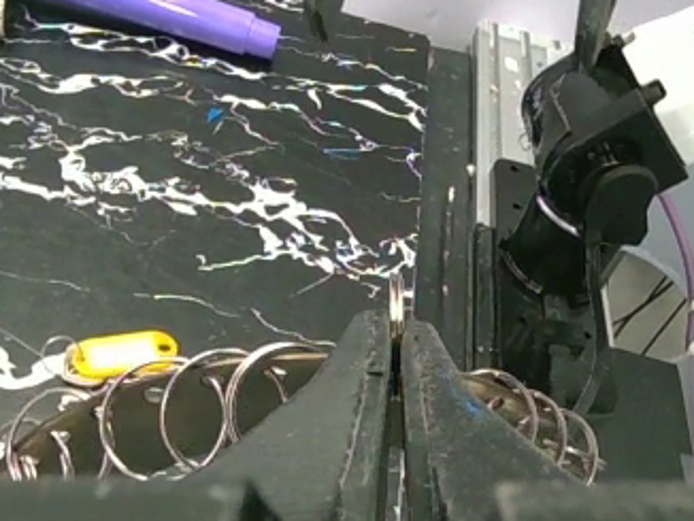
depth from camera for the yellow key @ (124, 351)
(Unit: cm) 41
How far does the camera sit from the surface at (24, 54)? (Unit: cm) 56
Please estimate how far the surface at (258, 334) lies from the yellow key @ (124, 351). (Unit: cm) 7
